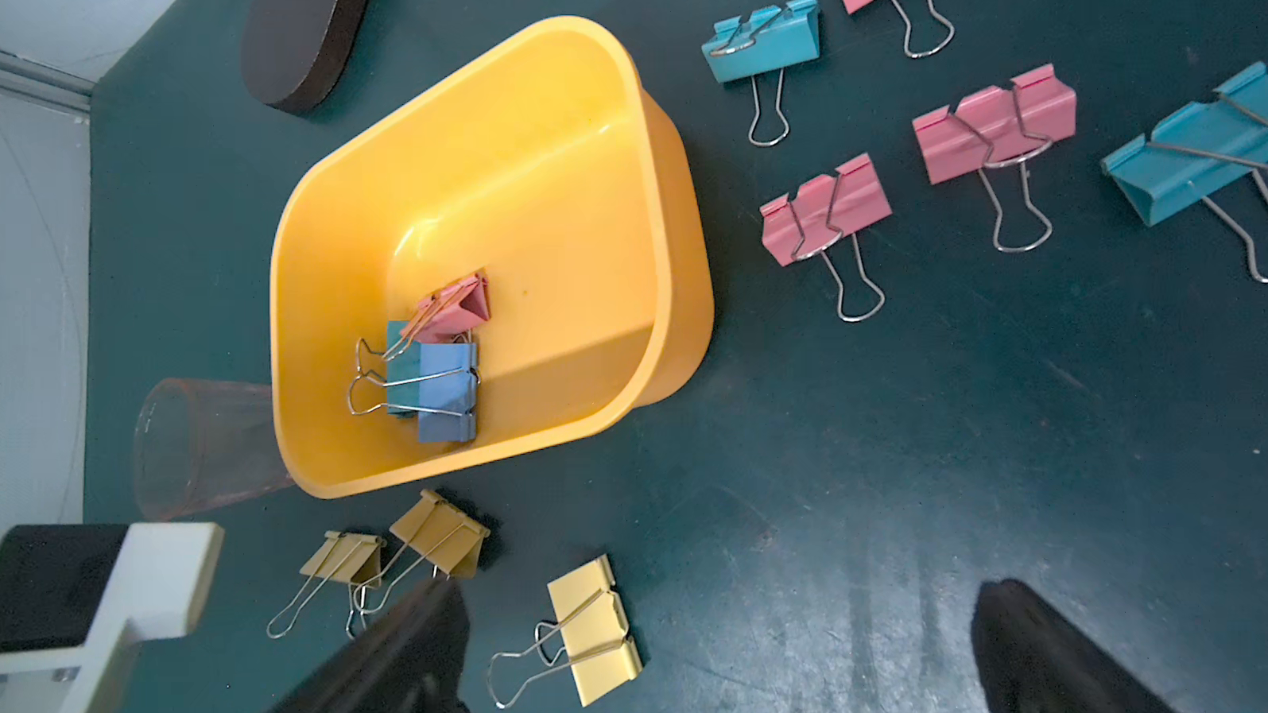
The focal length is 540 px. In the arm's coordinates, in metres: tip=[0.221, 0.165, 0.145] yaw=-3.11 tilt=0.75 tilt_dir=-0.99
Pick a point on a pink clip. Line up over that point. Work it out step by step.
Pink clip: at (459, 309)
Going straight down, the gripper lands at: (856, 495)
Gap right in the picture: about -0.210 m
Gap up in the picture: about 0.080 m
Picture right, in the arm's axes = (cos(yaw), sin(yaw)) = (cos(-3.11), sin(-3.11)) = (-1.000, -0.032)
Picture up, in the arm's axes = (-sin(yaw), cos(yaw)) = (0.032, -1.000)
Move = gap right * picture right + gap up * picture up = -0.210 * (-1.000, -0.032) + 0.080 * (0.032, -1.000) = (0.213, -0.073) m
New position = tip + move = (0.221, 0.165) + (0.213, -0.073) = (0.434, 0.092) m
Distance to move = sqrt(0.213^2 + (-0.073)^2) = 0.225 m
Lined up before the move (within 0.02 m)? 0.225 >= 0.02, so no
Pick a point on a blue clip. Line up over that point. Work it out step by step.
Blue clip: at (442, 389)
Going straight down, the gripper lands at: (856, 495)
Gap right in the picture: about -0.220 m
Gap up in the picture: about 0.039 m
Picture right, in the arm's axes = (cos(yaw), sin(yaw)) = (cos(-3.11), sin(-3.11)) = (-1.000, -0.032)
Picture up, in the arm's axes = (-sin(yaw), cos(yaw)) = (0.032, -1.000)
Move = gap right * picture right + gap up * picture up = -0.220 * (-1.000, -0.032) + 0.039 * (0.032, -1.000) = (0.221, -0.032) m
New position = tip + move = (0.221, 0.165) + (0.221, -0.032) = (0.442, 0.133) m
Distance to move = sqrt(0.221^2 + (-0.032)^2) = 0.223 m
Lined up before the move (within 0.02 m)? 0.223 >= 0.02, so no
